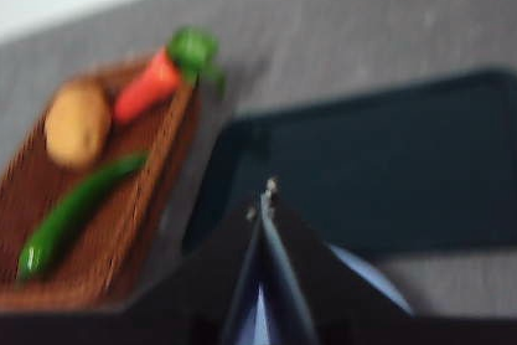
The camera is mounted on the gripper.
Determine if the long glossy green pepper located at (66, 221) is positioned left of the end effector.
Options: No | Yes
Yes
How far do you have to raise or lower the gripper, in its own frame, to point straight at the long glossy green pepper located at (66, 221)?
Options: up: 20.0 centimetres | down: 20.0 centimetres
down: 20.0 centimetres
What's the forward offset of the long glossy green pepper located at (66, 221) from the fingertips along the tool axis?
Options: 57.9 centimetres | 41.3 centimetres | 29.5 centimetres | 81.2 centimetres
29.5 centimetres
